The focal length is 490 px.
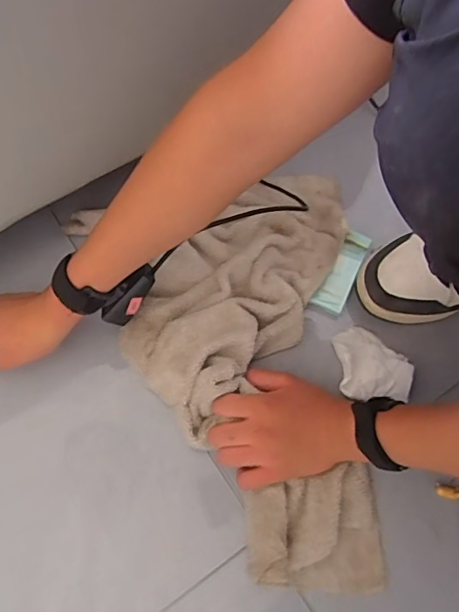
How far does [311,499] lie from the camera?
0.474m

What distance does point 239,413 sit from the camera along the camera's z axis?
1.557 feet

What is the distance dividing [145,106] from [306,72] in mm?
258

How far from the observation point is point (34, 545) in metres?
0.480

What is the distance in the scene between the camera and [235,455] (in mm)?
476

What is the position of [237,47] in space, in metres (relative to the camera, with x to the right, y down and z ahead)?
(0.008, -0.254, 0.478)

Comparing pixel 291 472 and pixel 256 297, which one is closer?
pixel 291 472

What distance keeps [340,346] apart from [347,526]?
0.591 feet

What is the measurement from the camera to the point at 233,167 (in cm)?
35.3

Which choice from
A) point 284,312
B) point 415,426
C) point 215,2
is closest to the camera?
point 415,426

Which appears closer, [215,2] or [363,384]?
[215,2]

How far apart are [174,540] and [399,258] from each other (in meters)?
0.379

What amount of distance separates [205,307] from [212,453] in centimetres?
15.7

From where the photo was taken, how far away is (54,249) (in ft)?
1.977

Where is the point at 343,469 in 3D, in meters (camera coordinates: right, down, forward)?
(0.114, 0.164, 0.489)

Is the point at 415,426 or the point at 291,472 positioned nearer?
the point at 415,426

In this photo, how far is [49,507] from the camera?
49.2 centimetres

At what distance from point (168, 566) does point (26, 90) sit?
45.8cm

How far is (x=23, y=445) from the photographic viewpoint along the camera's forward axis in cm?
50.8

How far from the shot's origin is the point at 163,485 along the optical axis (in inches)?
19.78

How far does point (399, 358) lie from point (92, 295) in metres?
0.335

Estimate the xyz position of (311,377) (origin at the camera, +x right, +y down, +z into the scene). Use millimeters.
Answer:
(92, 79, 541)

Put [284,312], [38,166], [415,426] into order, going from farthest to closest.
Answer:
[284,312] > [38,166] > [415,426]
